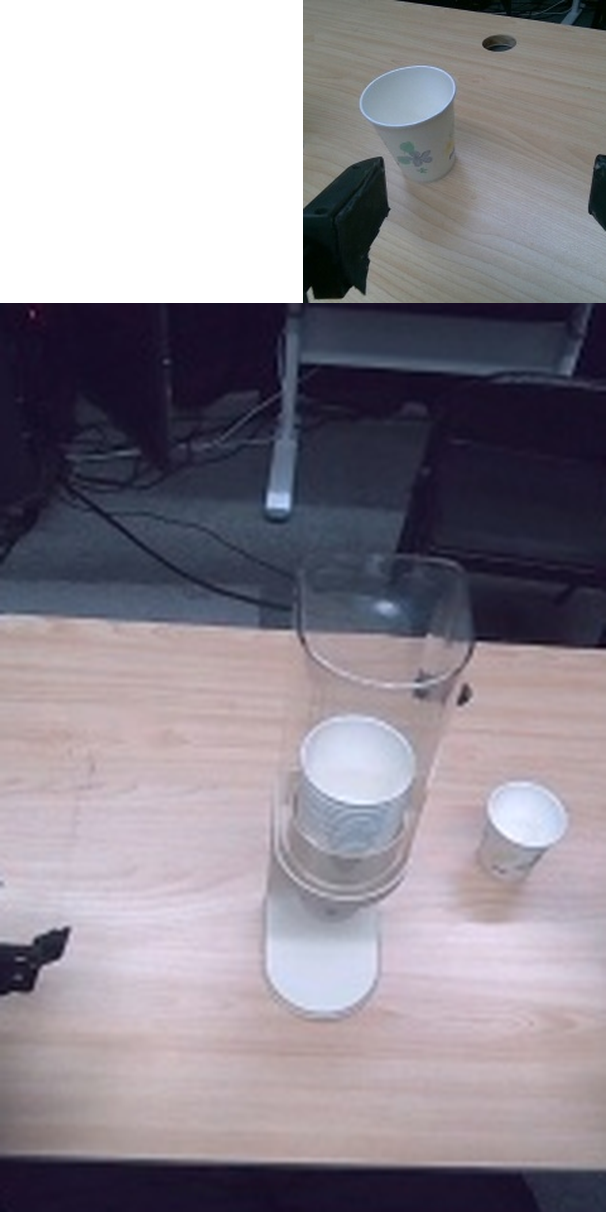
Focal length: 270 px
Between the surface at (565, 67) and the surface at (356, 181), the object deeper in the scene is the surface at (565, 67).
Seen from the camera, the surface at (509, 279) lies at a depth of seven inches.
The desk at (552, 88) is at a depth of twelve inches.
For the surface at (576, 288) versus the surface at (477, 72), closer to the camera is the surface at (576, 288).
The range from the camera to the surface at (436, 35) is seventeen inches.
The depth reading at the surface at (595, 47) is fourteen inches.
